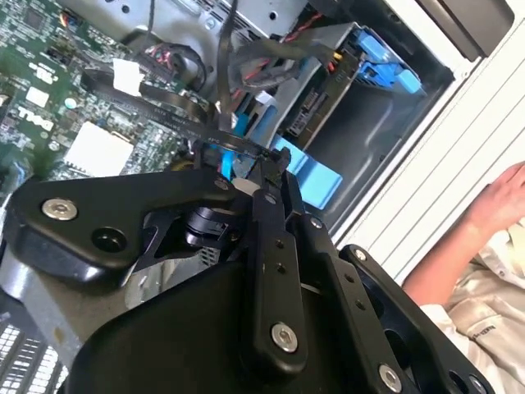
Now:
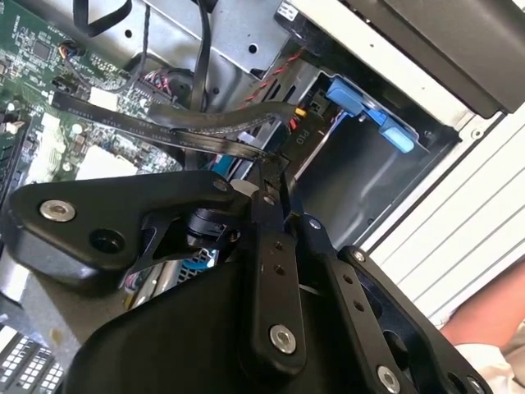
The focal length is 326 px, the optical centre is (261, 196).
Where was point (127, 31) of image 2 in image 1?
[124, 7]
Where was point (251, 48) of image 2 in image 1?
[271, 15]
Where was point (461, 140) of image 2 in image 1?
[455, 79]
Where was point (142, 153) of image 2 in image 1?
[137, 130]
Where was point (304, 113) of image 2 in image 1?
[341, 57]
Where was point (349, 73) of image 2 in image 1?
[371, 27]
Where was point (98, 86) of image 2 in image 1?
[95, 59]
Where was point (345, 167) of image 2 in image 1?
[342, 127]
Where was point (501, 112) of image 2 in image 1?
[480, 57]
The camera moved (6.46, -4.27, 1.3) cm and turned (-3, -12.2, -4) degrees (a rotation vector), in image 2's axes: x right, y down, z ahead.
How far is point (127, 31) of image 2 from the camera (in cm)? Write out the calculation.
Same point in image 1: (124, 7)
Lens distortion: small
With the camera's turn undone = (124, 7) rotated by (3, 12.2, 4) degrees = (210, -11)
Shift in x = 210 - 127 = 83 px
Pixels from centre = 210 - 261 = -51 px
Depth = (focal length * move right - pixels from centre * move ahead) / shift = (326 * 6.46 - (-51) * 1.3) / 83 = (2105.96 - (-66.3)) / 83 = 2172.26 / 83 = 26.2 cm
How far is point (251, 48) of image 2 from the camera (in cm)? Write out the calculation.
Same point in image 1: (271, 15)
Lens distortion: small
With the camera's turn undone = (271, 15) rotated by (3, 12.2, 4) degrees = (358, -11)
Shift in x = 358 - 251 = 107 px
Pixels from centre = 358 - 261 = 97 px
Depth = (focal length * move right - pixels from centre * move ahead) / shift = (326 * 6.46 - 97 * 1.3) / 107 = (2105.96 - 126.1) / 107 = 1979.86 / 107 = 18.5 cm
